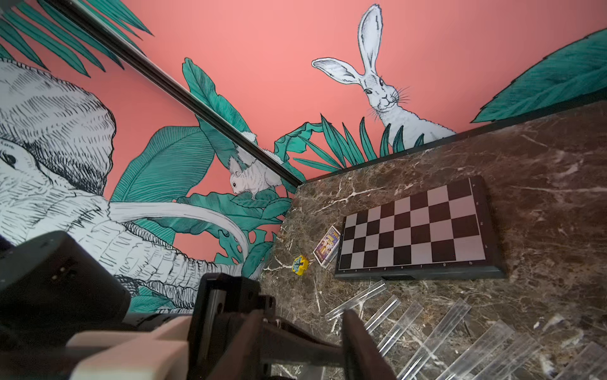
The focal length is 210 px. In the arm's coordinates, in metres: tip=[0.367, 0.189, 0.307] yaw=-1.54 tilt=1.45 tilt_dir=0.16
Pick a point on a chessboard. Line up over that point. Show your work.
Chessboard: at (413, 227)
Spot straight below the gripper: below the image
Offset right in the image: about 0.009 m
Offset up in the image: about 0.227 m
Image right, in the arm's axes = (cos(yaw), sin(yaw)) = (cos(-1.54), sin(-1.54)) = (0.031, -1.000)
Image up, in the arm's axes = (-sin(yaw), cos(yaw)) = (1.000, 0.031)
Move = offset right * image right + offset up * image up = 0.009 * (0.031, -1.000) + 0.227 * (1.000, 0.031) = (0.227, -0.002) m
New position = tip + move = (0.367, 0.189) + (0.227, -0.002) = (0.594, 0.187) m
Length of the move = sqrt(0.227^2 + (-0.002)^2) = 0.227 m
Lined up already (within 0.02 m)? 0.227 >= 0.02, so no
